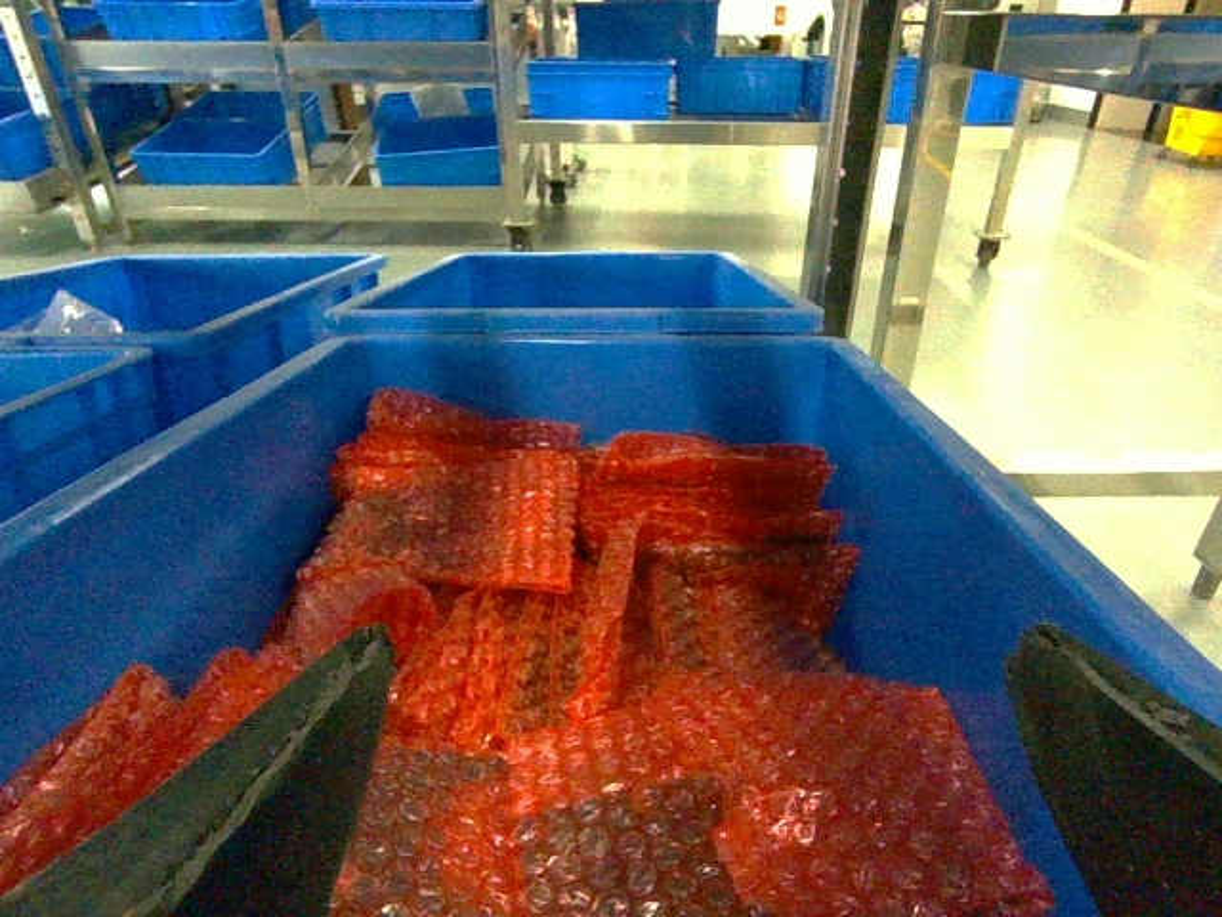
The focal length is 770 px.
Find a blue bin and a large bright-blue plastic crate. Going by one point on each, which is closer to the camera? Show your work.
Blue bin: pixel (79, 409), depth ≈ 42.7 cm
Large bright-blue plastic crate: pixel (608, 291), depth ≈ 95.8 cm
Compare the depths: 42.7 < 95.8
Closer to the camera: blue bin
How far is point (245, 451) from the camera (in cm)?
37.0
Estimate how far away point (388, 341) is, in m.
0.51
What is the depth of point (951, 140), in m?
0.71
